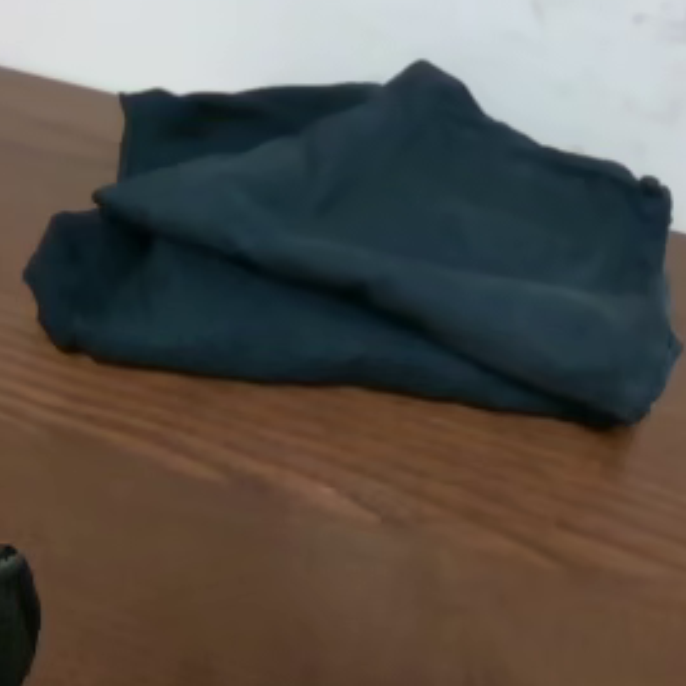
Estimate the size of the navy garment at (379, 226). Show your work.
Physical size ≈ 29.4 cm
Edge pixels: (98, 191), (662, 262)
Size in the image = √((662 - 98)² + (262 - 191)²) = 568 px
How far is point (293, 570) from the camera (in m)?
0.297
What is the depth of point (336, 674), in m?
0.266
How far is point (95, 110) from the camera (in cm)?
59.9
